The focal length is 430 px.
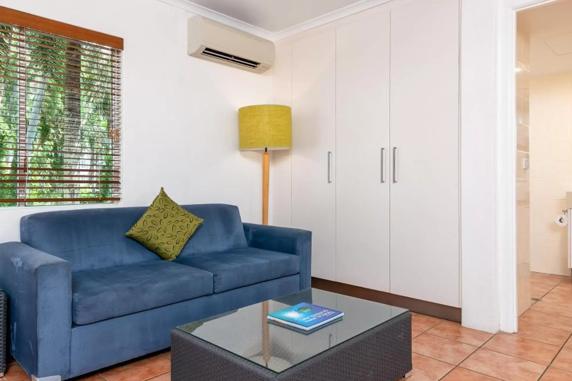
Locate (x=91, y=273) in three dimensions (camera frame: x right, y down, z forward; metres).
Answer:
(-1.17, 0.50, 2.58)

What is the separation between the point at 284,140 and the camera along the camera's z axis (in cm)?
389

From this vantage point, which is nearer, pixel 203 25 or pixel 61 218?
pixel 61 218

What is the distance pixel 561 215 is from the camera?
478 cm

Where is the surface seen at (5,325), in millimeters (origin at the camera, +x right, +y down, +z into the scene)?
(-1444, 696, 2216)

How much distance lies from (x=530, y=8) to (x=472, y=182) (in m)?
1.21

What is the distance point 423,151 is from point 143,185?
2.20 meters

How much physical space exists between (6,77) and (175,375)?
7.02 feet

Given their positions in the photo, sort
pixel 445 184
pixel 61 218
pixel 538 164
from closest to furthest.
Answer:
pixel 61 218, pixel 445 184, pixel 538 164

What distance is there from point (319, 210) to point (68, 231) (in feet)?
7.11

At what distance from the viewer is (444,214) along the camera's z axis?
10.6 feet

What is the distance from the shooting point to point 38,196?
287 centimetres

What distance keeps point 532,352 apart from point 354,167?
188 cm

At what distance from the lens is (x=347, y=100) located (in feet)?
12.5

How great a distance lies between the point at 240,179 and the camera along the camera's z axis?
4206mm

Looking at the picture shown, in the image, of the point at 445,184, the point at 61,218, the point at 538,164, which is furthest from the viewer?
the point at 538,164

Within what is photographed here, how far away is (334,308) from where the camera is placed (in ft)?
7.39

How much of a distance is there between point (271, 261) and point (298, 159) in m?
1.46

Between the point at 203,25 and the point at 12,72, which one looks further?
the point at 203,25

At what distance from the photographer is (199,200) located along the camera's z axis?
3.82 metres

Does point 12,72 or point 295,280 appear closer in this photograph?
point 12,72

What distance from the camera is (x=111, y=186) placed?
3264mm

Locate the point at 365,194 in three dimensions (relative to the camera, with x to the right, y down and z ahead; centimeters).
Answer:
(68, 3, 370)
